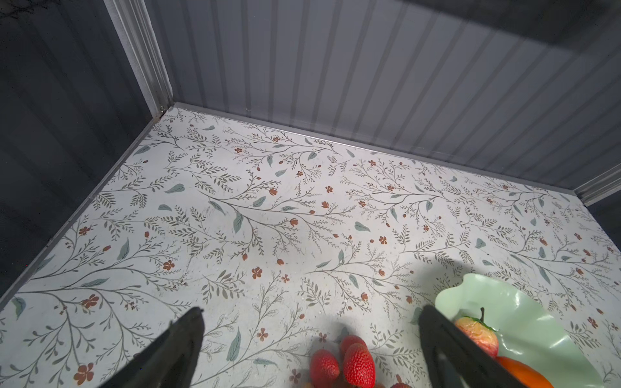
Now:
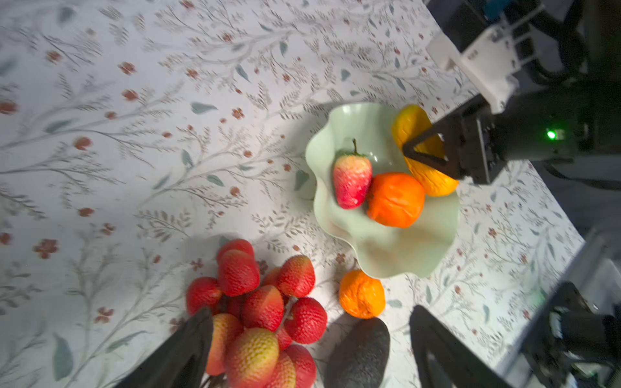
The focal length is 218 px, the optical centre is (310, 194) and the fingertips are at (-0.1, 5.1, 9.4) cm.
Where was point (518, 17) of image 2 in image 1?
out of view
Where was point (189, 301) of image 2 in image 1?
[313, 366]
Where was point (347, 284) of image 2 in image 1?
out of view
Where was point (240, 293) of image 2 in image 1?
[358, 385]
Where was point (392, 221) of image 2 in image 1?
out of view
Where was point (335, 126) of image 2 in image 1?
[466, 288]
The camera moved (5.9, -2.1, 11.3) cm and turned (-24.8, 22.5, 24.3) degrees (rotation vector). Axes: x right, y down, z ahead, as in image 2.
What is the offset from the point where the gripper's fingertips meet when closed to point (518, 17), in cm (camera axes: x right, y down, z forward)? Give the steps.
Match in image 1: out of view, so can't triangulate
Depth by eye: about 17.5 cm
Right of the camera: about 16.7 cm
Down from the camera: about -13.3 cm
From the fingertips = (right, down, depth) - fingertips = (16.7, -13.3, 17.5) - (-0.1, 5.1, 9.4) = (16.8, -18.4, 8.1) cm
Would the fingertips close on that exact spot? no
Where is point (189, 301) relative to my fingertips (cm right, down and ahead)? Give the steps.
Match in image 1: (313, 366)
Lens distortion: small
With the camera's turn undone = (313, 366) rotated by (24.8, -22.5, -24.3) degrees = (275, 253)
Shift in x = 275 - 189 = 86 px
Pixels from centre = 275 - 310 = -35 px
Depth = (focal length * move right - pixels from centre * move ahead) / shift = (218 * 5.9 - (-35) * 11.3) / 86 = (1286.2 - (-395.5)) / 86 = 1681.7 / 86 = 19.6 cm
Right of the camera: about -10.9 cm
Down from the camera: about 9.1 cm
From the fingertips = (right, down, depth) - fingertips = (-10.9, 9.1, 19.6) - (-0.1, 5.1, 9.4) = (-10.8, 4.0, 10.2) cm
Would the fingertips close on that exact spot? no
